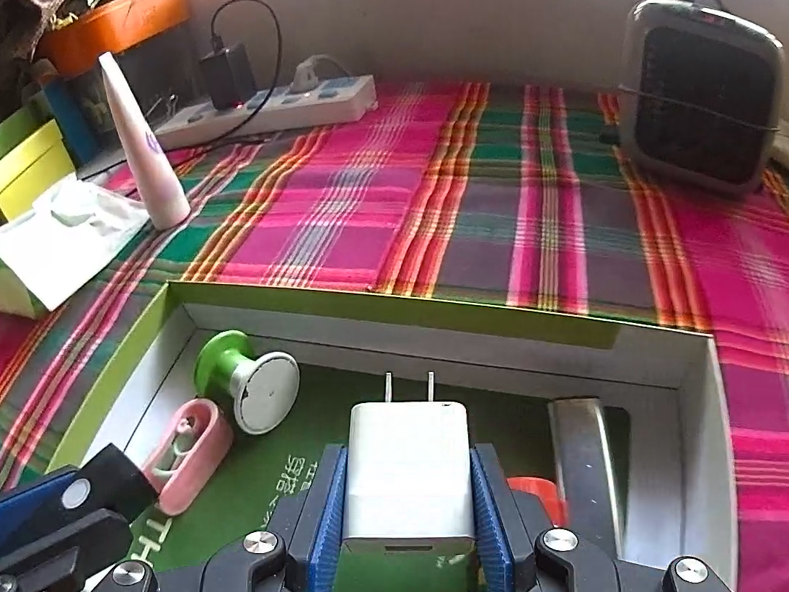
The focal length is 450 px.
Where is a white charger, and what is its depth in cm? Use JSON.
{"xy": [408, 452], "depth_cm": 11.4}
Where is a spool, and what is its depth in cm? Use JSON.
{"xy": [264, 386], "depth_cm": 16.1}
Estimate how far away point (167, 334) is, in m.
0.200
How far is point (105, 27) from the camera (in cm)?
35.5
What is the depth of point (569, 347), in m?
0.157
